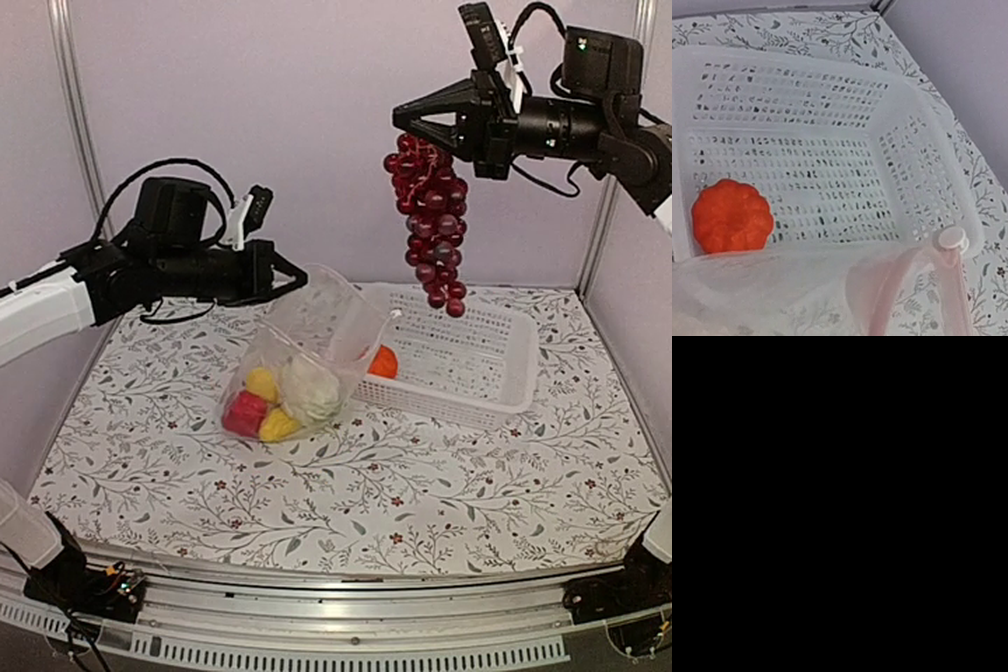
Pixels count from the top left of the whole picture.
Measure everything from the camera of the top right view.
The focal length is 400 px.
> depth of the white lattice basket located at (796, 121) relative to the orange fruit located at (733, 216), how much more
15.7cm.
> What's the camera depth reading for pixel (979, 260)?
57.8cm.
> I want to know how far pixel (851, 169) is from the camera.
54.6cm.
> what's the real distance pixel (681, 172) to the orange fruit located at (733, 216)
10.8cm.
